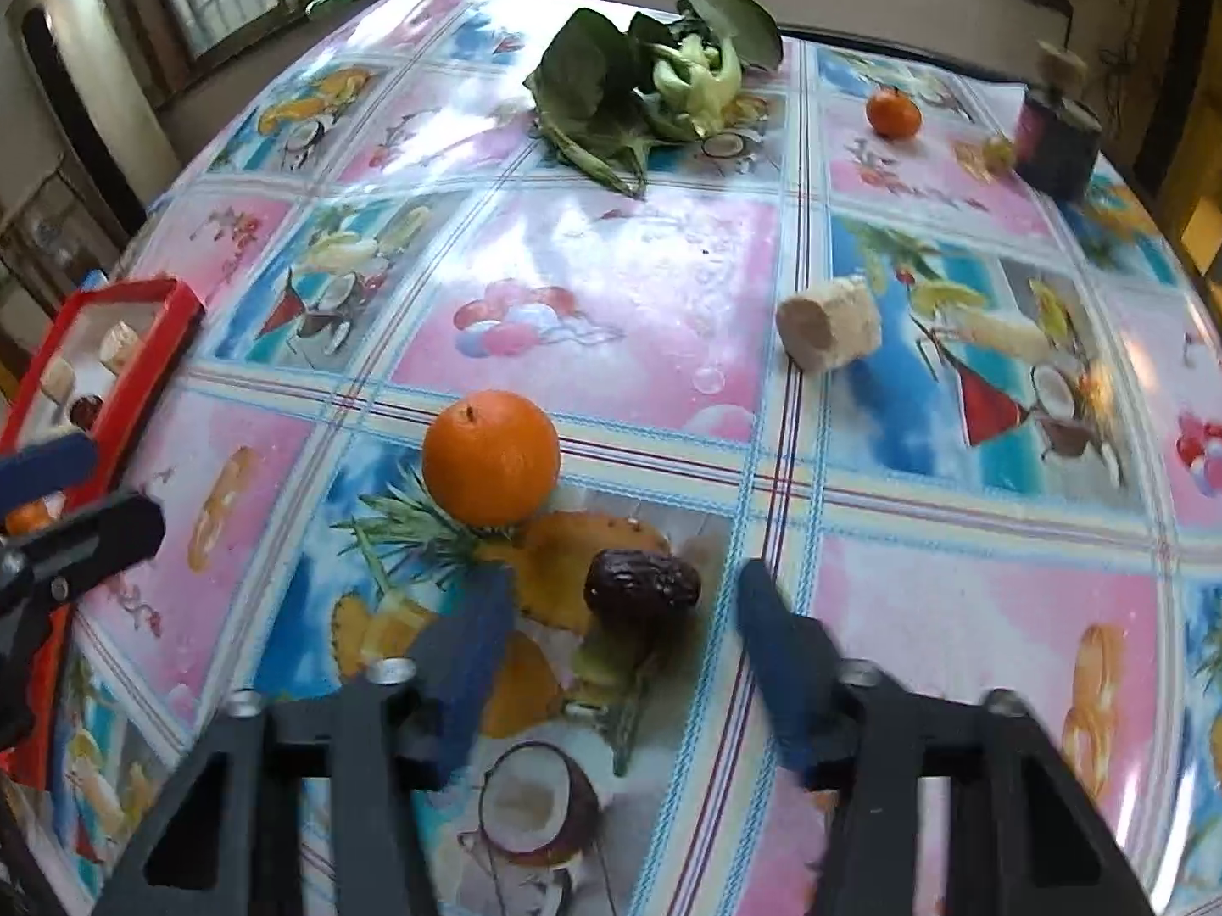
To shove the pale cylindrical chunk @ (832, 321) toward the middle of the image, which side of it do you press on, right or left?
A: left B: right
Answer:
B
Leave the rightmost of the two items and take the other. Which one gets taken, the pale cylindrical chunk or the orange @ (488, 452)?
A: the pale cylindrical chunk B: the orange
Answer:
B
